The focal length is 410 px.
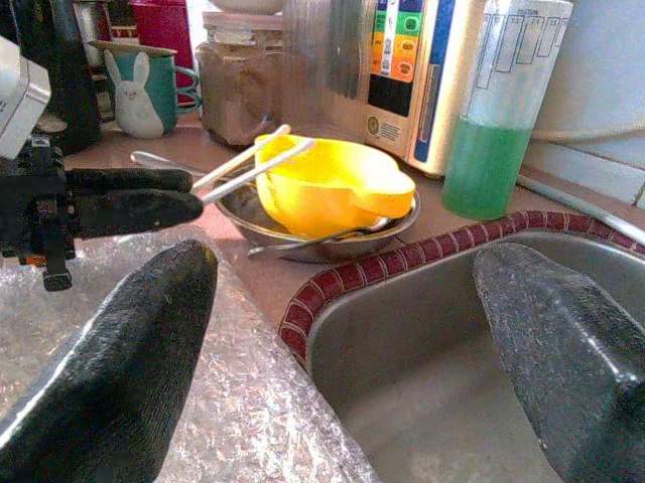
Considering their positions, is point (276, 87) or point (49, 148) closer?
point (49, 148)

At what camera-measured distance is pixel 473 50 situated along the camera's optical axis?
335mm

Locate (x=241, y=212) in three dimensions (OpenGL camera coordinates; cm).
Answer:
(-6.3, 1.7, -31.5)

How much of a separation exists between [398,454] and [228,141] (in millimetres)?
363

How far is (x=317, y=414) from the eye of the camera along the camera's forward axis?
0.16m

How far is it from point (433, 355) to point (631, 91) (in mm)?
321

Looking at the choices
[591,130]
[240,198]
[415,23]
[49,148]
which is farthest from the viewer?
[591,130]

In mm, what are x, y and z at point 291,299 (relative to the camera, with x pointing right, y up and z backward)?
(-19, -41, -252)

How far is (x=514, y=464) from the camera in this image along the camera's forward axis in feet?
1.08

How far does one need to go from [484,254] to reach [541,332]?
0.03m

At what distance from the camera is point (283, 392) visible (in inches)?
6.63

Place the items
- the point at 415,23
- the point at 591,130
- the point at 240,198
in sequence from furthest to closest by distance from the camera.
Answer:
the point at 591,130 > the point at 415,23 > the point at 240,198

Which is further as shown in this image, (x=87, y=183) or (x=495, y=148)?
(x=495, y=148)

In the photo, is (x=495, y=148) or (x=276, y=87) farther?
(x=276, y=87)

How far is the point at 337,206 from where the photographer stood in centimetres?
26.8

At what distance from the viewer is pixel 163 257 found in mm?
84

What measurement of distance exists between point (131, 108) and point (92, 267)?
30.4cm

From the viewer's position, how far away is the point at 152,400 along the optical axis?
64 millimetres

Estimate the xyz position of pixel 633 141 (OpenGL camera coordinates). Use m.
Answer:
(0.308, 0.092, -0.398)

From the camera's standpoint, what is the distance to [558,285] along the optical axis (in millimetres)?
72

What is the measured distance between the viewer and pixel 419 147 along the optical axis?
1.308 ft

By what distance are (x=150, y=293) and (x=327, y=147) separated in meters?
0.29

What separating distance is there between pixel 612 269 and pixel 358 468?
32.4 cm
